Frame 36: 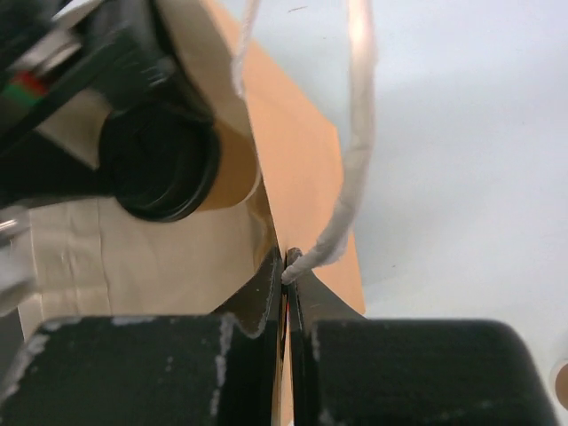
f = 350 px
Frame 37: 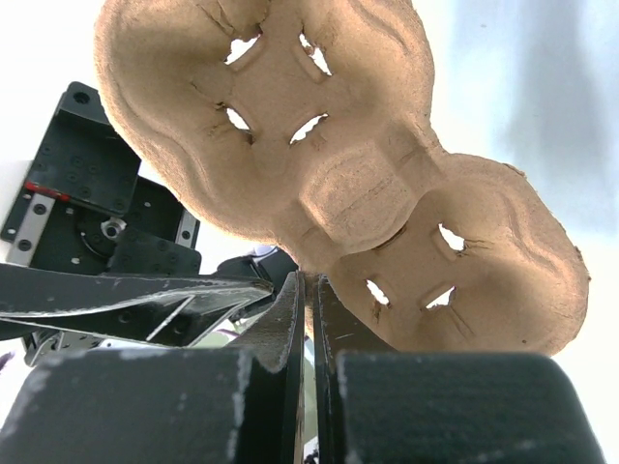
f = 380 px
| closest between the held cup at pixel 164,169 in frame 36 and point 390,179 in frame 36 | held cup at pixel 164,169 in frame 36 |
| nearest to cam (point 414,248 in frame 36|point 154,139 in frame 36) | point 154,139 in frame 36 |
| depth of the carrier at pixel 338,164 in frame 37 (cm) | 14.3 |
